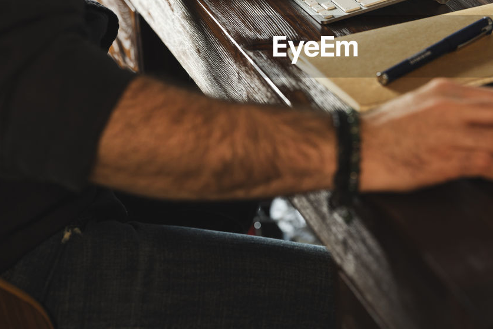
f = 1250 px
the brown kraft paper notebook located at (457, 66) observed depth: 89.6 cm
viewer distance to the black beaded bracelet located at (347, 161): 79.5 cm
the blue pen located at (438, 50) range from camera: 90.3 cm
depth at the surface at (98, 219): 96.9 cm
